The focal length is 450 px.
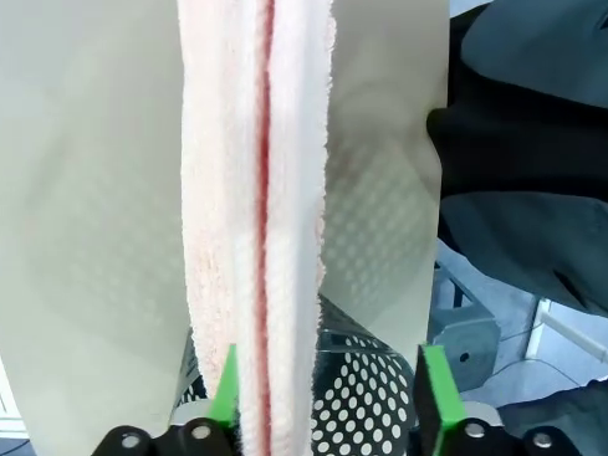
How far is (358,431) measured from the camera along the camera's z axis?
1.580 feet

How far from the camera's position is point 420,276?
599mm

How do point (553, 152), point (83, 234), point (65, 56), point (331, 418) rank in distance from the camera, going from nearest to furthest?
1. point (553, 152)
2. point (65, 56)
3. point (83, 234)
4. point (331, 418)

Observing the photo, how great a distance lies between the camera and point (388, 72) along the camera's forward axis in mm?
516

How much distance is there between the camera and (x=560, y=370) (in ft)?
6.628

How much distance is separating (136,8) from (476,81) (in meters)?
0.397

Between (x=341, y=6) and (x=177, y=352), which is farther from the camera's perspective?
(x=177, y=352)

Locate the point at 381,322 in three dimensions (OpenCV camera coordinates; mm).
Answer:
(105, 129, 601)

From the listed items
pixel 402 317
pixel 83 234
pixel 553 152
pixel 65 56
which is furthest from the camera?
pixel 402 317

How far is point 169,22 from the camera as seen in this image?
17.36 inches

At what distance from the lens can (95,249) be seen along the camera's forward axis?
1.579 feet

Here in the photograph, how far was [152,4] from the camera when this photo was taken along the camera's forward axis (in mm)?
430

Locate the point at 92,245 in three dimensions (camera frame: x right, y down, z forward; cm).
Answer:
(-24.3, 1.8, 47.9)

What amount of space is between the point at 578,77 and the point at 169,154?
0.426 m

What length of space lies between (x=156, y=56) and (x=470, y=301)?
1241 mm

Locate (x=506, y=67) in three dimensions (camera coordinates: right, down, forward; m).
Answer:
(0.218, -0.176, 0.434)

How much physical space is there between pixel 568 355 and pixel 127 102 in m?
2.313

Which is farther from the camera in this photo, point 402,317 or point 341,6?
point 402,317

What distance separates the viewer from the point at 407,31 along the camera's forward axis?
50.7 centimetres

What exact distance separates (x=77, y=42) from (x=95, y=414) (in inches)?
18.40

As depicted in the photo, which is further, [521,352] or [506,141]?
[521,352]

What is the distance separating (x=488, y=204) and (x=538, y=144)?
0.111 metres

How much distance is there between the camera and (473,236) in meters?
0.550
